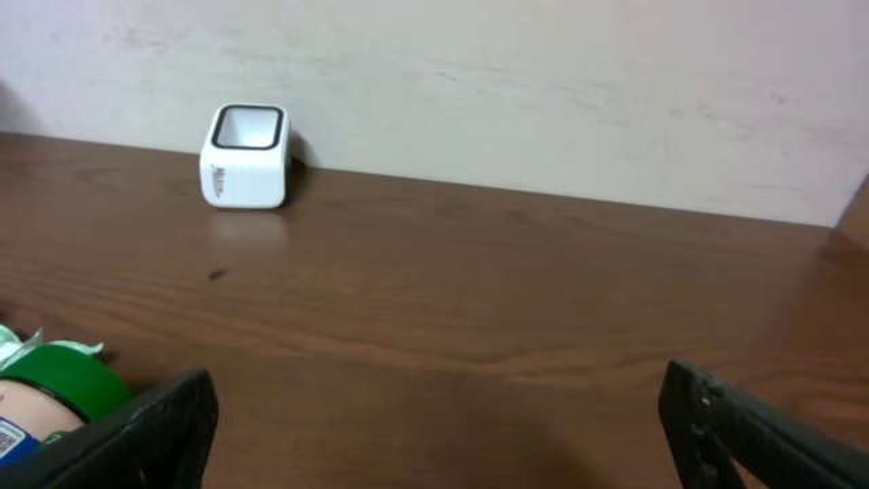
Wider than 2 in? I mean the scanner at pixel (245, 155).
yes
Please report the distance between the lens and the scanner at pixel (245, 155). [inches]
18.0 in
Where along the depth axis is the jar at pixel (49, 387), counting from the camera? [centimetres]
20.3 cm
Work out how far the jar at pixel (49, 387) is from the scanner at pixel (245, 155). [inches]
11.8 in
